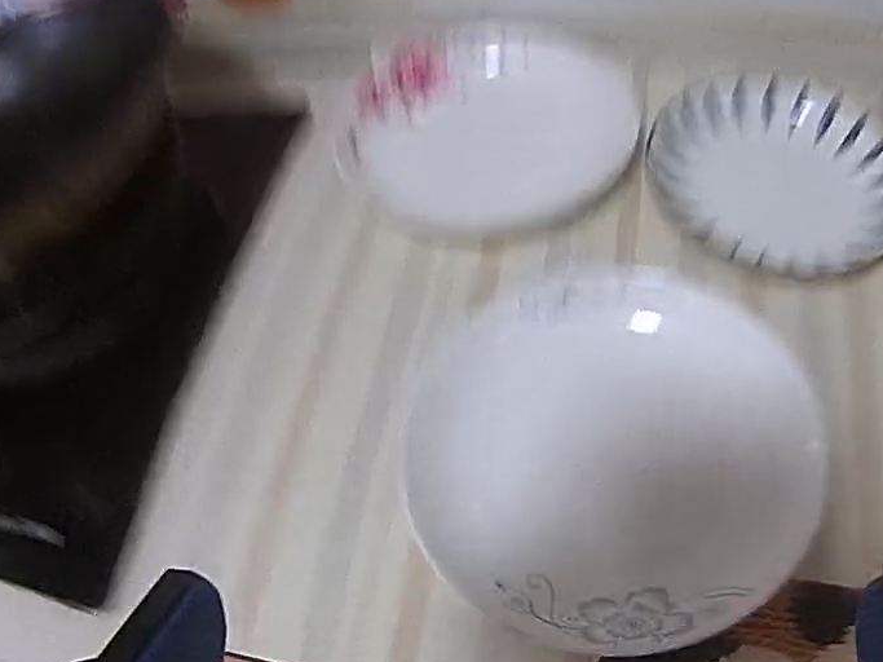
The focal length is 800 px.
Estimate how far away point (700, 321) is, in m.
0.45
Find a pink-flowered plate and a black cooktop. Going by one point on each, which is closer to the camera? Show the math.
Pink-flowered plate: at (491, 141), depth: about 55.7 cm
Black cooktop: at (43, 453), depth: about 42.2 cm
Comparison: 42.2 < 55.7
Closer to the camera: black cooktop
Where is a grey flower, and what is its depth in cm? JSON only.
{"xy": [616, 459], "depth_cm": 41.0}
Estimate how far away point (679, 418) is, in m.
0.42
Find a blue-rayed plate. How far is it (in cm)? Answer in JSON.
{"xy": [784, 179], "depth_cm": 52.4}
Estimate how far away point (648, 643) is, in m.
0.33
